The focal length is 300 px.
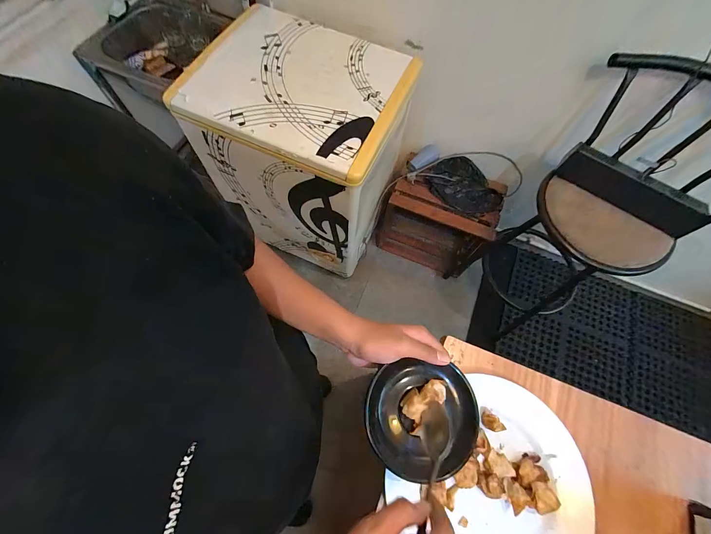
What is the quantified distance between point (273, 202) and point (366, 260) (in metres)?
0.586

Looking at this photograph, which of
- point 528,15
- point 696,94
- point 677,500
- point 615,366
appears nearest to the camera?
point 677,500

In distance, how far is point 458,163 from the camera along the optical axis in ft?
4.045

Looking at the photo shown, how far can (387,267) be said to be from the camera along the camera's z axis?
61.41 inches

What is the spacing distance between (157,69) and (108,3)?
0.348 metres

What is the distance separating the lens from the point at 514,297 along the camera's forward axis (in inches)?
58.28

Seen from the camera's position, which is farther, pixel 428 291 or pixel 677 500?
pixel 428 291

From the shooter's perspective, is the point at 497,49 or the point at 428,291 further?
the point at 428,291

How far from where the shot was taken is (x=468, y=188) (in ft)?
4.029

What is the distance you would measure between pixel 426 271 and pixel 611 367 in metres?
0.954

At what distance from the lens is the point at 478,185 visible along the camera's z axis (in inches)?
48.27

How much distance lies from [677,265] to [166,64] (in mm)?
2961

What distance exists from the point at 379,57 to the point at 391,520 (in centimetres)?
114.8

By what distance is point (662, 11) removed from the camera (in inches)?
25.58

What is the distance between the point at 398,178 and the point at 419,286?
0.572m

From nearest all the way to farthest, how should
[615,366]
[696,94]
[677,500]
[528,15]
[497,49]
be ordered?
1. [677,500]
2. [696,94]
3. [528,15]
4. [497,49]
5. [615,366]

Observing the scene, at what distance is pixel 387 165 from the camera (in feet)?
3.818

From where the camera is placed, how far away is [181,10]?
47.49 inches

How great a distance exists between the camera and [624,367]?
1400 mm

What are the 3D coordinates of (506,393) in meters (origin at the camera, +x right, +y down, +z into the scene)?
(0.208, 0.175, 0.417)

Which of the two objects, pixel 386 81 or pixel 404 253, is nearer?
pixel 386 81

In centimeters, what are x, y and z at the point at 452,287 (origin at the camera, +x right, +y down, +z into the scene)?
(48.7, 10.4, 152.2)

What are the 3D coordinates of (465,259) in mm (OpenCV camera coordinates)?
(563, -39, 1548)
